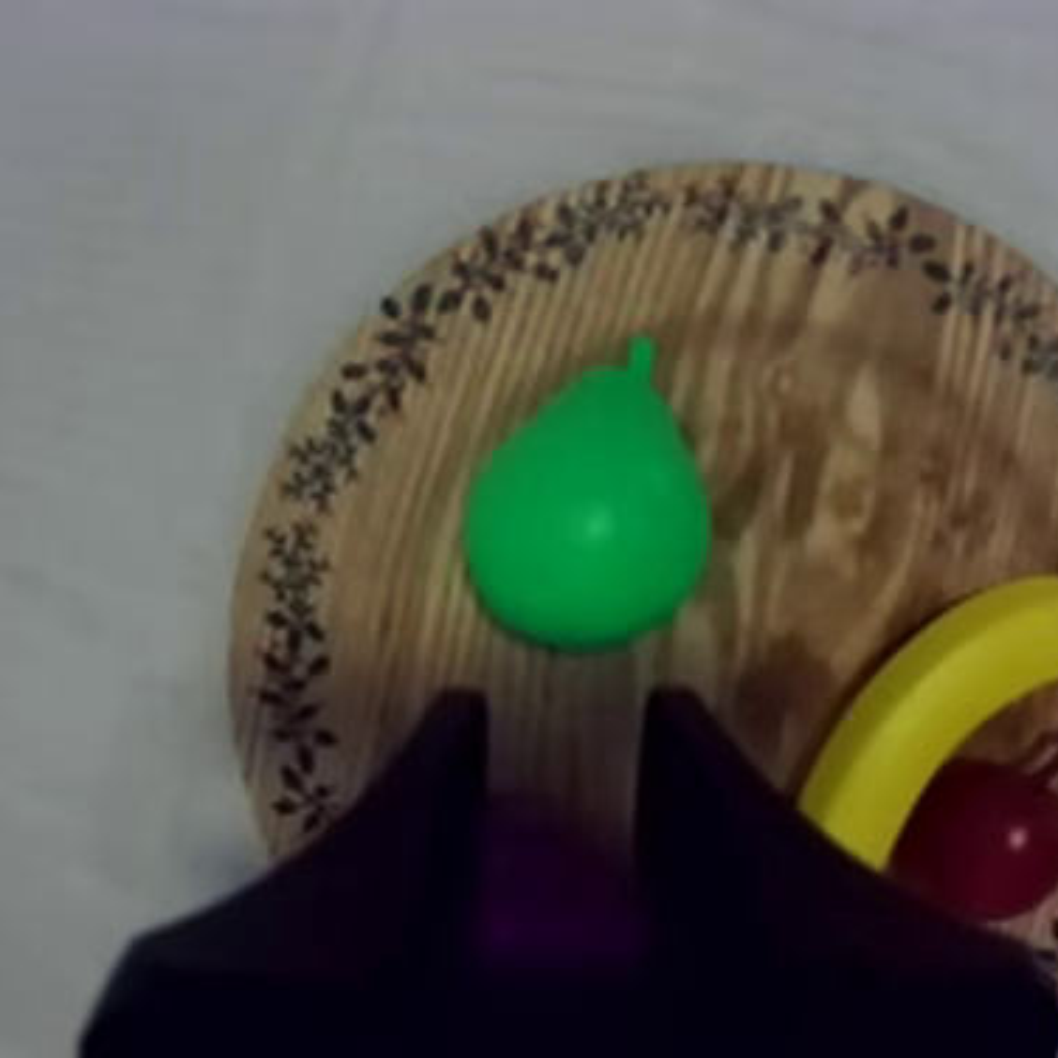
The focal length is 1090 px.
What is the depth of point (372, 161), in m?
0.371
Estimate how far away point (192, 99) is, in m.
0.382
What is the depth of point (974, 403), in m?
0.334
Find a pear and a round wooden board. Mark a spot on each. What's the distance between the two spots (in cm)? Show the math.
Pear: at (586, 505), depth ≈ 29.0 cm
Round wooden board: at (915, 409), depth ≈ 33.9 cm
Offset in the image plane ≈ 11.5 cm
Depth offset = 33.9 − 29.0 = 4.9 cm
Straight-line distance = √(offset in the image plane² + depth offset²) = √(11.5² + 4.9²) = 12.5 cm
